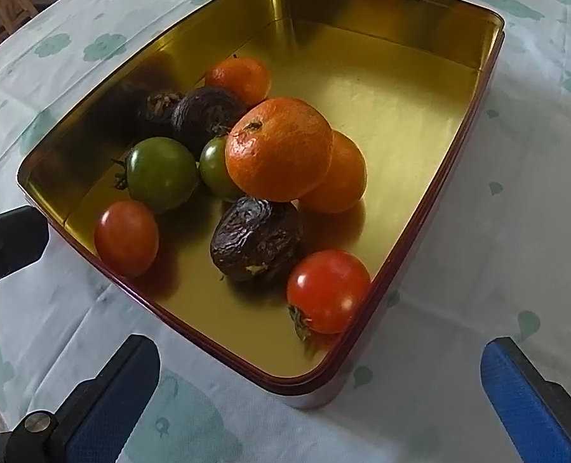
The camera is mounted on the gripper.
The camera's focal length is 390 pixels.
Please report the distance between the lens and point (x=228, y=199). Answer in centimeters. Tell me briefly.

Somewhere near 17.7 cm.

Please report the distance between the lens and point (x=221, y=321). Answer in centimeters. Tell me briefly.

Somewhere near 16.2 cm.

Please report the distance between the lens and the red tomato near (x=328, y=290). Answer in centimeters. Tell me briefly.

Somewhere near 13.5 cm.

